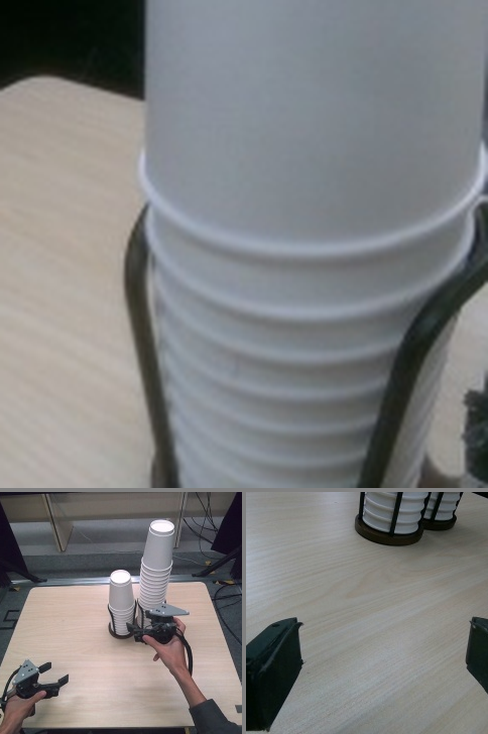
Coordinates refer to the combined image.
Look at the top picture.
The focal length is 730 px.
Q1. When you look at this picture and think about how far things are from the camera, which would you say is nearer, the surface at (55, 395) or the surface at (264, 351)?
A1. Weighing the surface at (55, 395) against the surface at (264, 351) for camera distance, the nearer is the surface at (264, 351).

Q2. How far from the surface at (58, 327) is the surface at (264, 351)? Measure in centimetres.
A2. The distance of the surface at (264, 351) from the surface at (58, 327) is about 20.6 centimeters.

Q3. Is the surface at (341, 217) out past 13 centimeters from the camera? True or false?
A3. true

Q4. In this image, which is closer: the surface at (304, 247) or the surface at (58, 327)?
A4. Between the surface at (58, 327) and the surface at (304, 247), the nearer to the camera turns out to be the surface at (304, 247).

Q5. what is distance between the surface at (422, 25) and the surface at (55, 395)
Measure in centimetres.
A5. The real-world distance between the surface at (422, 25) and the surface at (55, 395) is approximately 23.7 centimeters.

